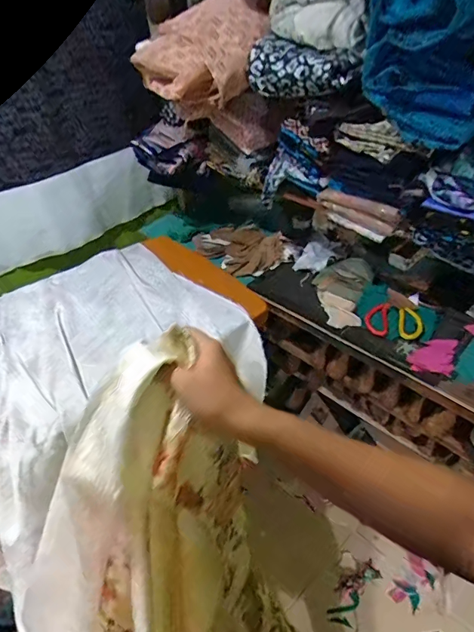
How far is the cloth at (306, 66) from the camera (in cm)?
87.7
